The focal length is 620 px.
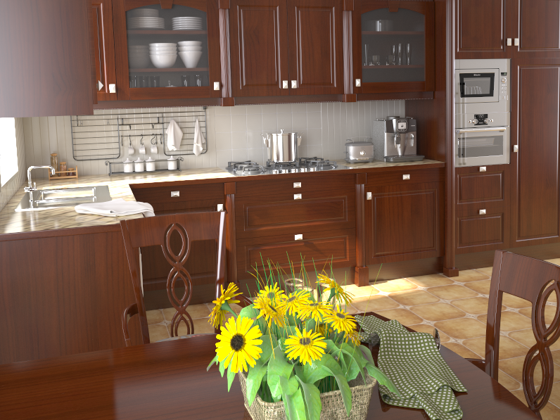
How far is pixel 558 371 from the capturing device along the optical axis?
9.63ft

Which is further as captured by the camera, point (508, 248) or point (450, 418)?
point (508, 248)

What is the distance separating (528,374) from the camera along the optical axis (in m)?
1.35

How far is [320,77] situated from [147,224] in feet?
8.00

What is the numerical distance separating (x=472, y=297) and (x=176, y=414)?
320cm

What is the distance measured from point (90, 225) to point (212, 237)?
0.73 meters

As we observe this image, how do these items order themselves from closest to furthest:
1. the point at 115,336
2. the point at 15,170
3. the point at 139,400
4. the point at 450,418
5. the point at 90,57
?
the point at 450,418
the point at 139,400
the point at 90,57
the point at 115,336
the point at 15,170

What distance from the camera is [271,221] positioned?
407cm

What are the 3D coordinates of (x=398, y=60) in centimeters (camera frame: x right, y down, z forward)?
(83, -105, 427)

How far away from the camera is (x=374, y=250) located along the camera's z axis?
4.33 meters

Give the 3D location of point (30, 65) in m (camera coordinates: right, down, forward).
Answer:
(-0.96, -0.56, 2.37)

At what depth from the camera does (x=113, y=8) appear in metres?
3.67

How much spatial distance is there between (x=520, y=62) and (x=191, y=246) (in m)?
2.68

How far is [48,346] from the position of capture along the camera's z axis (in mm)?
2552

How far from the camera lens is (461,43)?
14.0 ft

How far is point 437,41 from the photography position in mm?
4292

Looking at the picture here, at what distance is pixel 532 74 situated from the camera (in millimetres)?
4465

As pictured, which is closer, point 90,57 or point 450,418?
point 450,418

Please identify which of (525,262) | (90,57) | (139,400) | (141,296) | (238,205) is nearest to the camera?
(139,400)

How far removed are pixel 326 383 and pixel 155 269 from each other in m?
2.89

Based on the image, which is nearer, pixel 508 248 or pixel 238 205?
pixel 238 205

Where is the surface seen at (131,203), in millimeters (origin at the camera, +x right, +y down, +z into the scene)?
(-685, -31, 2878)

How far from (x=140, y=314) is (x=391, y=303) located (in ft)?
7.52
